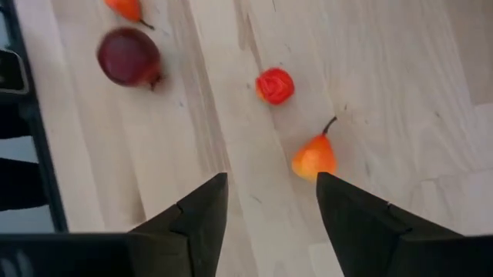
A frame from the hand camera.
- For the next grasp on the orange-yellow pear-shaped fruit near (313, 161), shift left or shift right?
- right
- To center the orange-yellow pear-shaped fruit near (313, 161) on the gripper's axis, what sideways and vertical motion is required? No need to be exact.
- 4 cm right / 2 cm down
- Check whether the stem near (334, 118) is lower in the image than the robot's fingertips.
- no
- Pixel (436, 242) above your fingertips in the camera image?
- no
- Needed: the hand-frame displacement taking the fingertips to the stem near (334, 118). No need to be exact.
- 6 cm right / 0 cm up / 9 cm forward
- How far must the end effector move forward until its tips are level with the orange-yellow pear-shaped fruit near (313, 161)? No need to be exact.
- 7 cm
